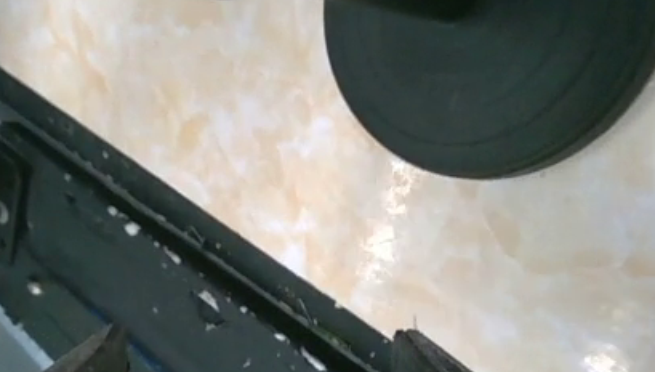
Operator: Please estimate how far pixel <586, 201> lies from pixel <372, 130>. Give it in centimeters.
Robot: ~7.1 centimeters
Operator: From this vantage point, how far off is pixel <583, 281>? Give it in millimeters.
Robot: ~212 millimeters
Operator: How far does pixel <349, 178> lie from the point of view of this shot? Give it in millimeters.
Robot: ~263 millimeters
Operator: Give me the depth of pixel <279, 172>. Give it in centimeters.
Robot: ~28.5 centimeters
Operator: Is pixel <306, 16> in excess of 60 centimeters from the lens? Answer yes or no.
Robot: no
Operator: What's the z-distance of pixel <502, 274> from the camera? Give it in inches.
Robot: ~9.0 inches
